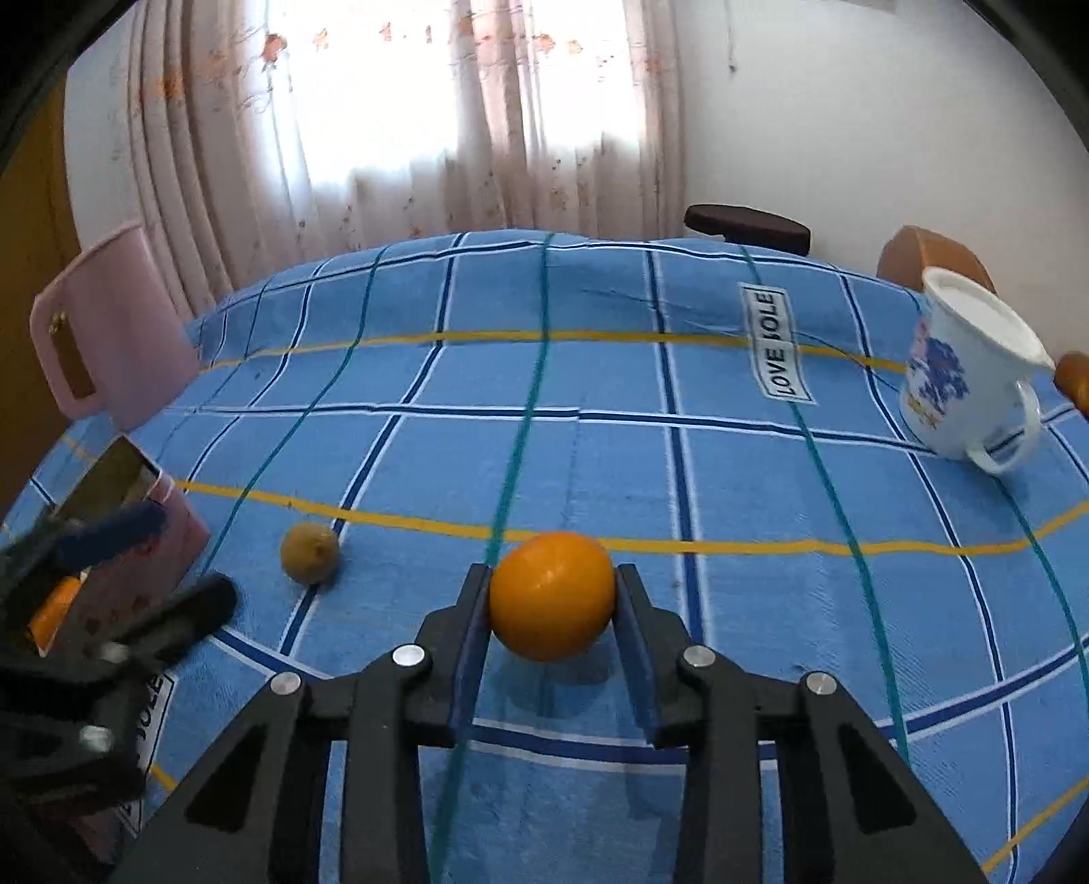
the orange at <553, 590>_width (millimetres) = 33
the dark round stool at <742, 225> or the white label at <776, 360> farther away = dark round stool
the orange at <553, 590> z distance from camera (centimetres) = 10.1
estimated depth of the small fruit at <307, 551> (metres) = 0.145
